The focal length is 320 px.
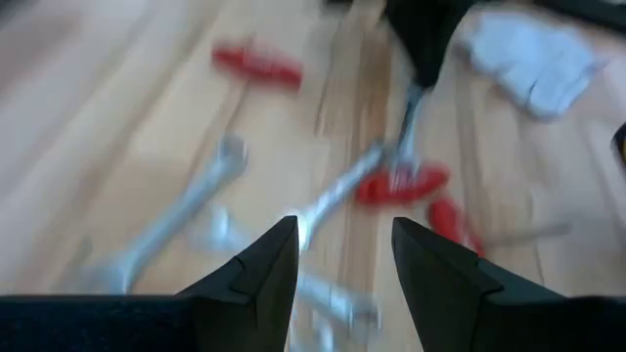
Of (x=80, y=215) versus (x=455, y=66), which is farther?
(x=455, y=66)

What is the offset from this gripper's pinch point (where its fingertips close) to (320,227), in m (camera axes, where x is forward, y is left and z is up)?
(0.099, 0.009, -0.014)

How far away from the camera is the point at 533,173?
275 mm

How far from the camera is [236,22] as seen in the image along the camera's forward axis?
29.9 centimetres

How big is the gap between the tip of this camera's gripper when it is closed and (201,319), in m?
0.077

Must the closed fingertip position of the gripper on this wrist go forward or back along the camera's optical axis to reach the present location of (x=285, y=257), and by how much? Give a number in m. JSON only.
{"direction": "back", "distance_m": 0.030}

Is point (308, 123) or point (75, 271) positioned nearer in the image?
point (75, 271)

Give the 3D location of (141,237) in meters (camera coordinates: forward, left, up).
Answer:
(0.181, 0.101, -0.034)

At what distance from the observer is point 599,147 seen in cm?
31.3

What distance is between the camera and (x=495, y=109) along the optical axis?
311 millimetres

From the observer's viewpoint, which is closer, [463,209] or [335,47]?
[463,209]

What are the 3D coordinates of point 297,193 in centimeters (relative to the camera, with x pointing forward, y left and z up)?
(21.8, 1.3, -1.0)

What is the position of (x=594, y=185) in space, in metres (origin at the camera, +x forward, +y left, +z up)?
(0.283, -0.250, -0.006)

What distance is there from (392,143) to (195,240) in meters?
0.165

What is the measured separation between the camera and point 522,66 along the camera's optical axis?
13.55 inches

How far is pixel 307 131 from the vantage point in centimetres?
24.8

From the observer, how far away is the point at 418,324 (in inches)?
3.39

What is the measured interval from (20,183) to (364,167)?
216mm

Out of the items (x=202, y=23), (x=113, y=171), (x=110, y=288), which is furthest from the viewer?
(x=202, y=23)

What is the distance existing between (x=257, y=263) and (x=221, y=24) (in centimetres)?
28.5

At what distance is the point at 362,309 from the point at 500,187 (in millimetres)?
159

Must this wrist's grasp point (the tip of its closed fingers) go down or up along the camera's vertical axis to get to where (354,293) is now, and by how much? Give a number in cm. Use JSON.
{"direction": "down", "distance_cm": 5.1}

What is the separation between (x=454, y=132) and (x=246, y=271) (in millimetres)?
262

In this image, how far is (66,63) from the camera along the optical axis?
234mm

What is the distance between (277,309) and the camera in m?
0.074

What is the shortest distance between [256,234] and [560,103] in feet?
1.118

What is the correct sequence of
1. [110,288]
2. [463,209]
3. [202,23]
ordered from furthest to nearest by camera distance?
[202,23], [463,209], [110,288]
